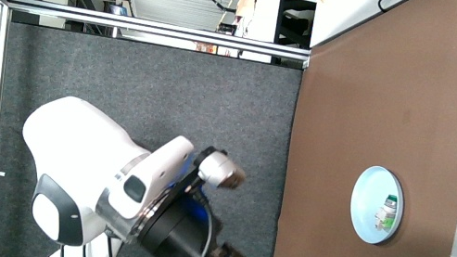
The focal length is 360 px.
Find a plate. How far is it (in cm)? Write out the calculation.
Location: (375, 184)
Edges: (376, 166), (376, 243)
Span in the image = 243 - 166 = 77 px
Actual span ≈ 18.4 cm
Distance from the camera = focal length · actual span / span in the image = 360 · 18.4 / 77 = 86.0 cm
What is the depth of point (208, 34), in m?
1.420
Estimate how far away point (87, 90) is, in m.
1.427
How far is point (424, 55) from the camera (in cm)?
78.3
